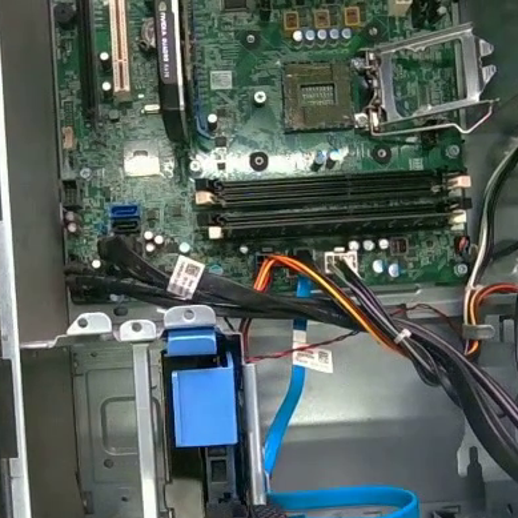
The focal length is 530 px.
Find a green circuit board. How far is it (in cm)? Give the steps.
Pixel: (248, 65)
Endpoints: (63, 143), (461, 143)
Span in pixels = 461 - 63 = 398 px
Real span ~ 24.2 cm
Distance from the camera = focal length * real span / span in pixels = 530 * 24.2 / 398 = 32.2 cm
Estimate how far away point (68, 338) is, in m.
0.182
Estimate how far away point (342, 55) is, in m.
0.320
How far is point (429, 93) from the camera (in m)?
0.319
